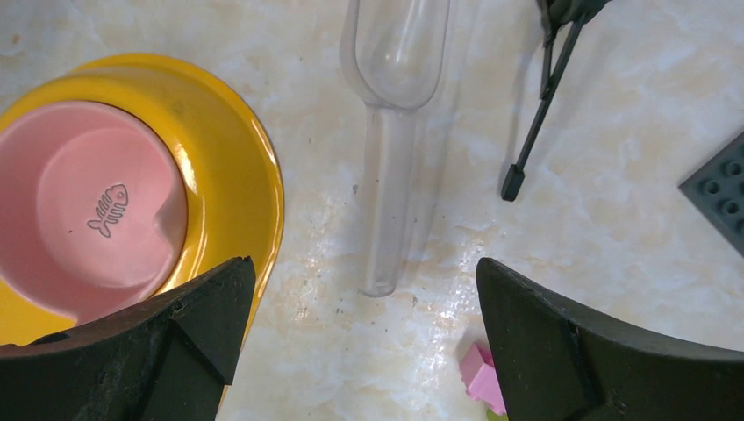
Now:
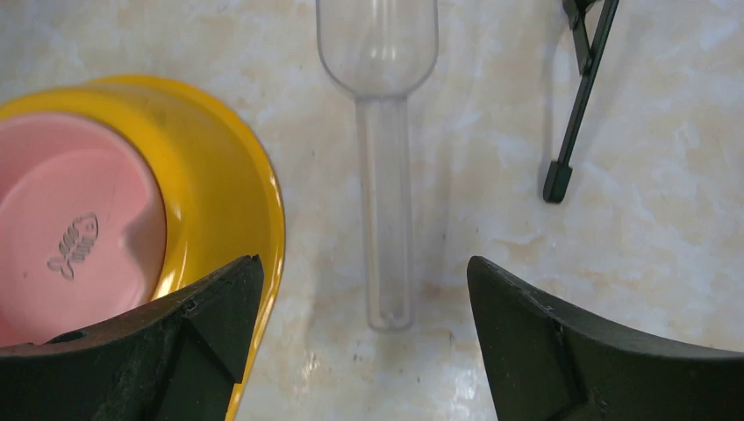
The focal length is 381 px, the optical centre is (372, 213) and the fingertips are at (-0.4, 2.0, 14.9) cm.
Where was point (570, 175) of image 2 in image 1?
[523, 179]
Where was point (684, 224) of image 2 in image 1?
[613, 223]
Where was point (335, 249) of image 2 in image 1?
[326, 224]
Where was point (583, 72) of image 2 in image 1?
[542, 96]
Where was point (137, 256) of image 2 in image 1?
[168, 232]
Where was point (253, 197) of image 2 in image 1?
[259, 181]
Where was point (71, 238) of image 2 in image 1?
[105, 203]
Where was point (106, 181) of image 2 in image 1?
[131, 157]
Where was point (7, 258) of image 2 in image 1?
[53, 217]
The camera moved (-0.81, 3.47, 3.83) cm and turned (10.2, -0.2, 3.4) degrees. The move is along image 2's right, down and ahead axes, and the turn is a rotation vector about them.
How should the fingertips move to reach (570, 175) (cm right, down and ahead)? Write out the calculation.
Match in image 1: (523, 179)
Lens distortion: small
Without the rotation = (523, 179) rotated by (-10.2, 0.2, -3.4) degrees = (524, 238)
Disparity in y = 238 - 175 = 63 px
Pixels from centre = 238 - 213 = 25 px
Depth = (focal length · move down - pixels from centre · move ahead) / disparity = (381 · 3.47 - 25 · 3.83) / 63 = (1322.07 - 95.75) / 63 = 1226.32 / 63 = 19.5 cm
Right of the camera = (x - centre x) · depth / focal length = (570 - 372) · 19.5 / 381 = 10.1 cm
Down from the camera = (y - centre y) · depth / focal length = (175 - 213) · 19.5 / 381 = -1.9 cm
Offset = (right, down, depth) - fingertips = (10.1, -1.9, 19.5) - (-0.4, 2.0, 14.9) = (10.5, -3.9, 4.6) cm
Between the fingers? no
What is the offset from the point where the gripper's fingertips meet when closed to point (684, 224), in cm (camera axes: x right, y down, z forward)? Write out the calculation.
Match in image 1: (613, 223)
Lens distortion: small
Without the rotation = (613, 223) rotated by (-10.2, 0.2, -3.4) degrees = (621, 277)
Disparity in x = 621 - 684 = -63 px
Pixels from centre = 621 - 372 = 249 px
Depth = (focal length · move right - pixels from centre · move ahead) / disparity = (381 · (-0.81) - 249 · 3.83) / (-63) = (-308.61 - 953.67) / (-63) = -1262.28 / (-63) = 20.0 cm
Right of the camera ≈ 16.7 cm
Down from the camera ≈ 0.6 cm
Offset = (right, down, depth) - fingertips = (16.7, 0.6, 20.0) - (-0.4, 2.0, 14.9) = (17.1, -1.4, 5.1) cm
Between the fingers? no
